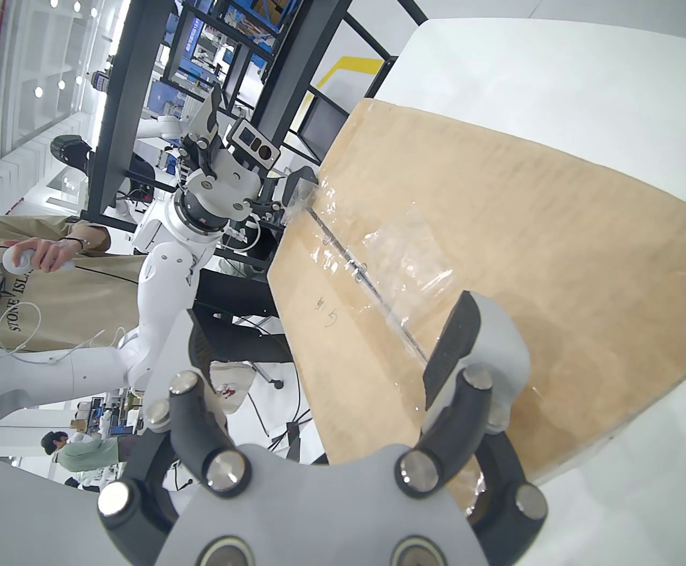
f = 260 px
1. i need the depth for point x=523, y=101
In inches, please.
11.5 inches
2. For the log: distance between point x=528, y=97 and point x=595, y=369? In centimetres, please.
34.2 centimetres
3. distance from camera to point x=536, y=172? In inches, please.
4.9 inches
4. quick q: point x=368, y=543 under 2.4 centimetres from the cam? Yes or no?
no
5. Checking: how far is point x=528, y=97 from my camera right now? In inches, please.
11.3 inches
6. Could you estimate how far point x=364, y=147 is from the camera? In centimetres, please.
24.5 centimetres
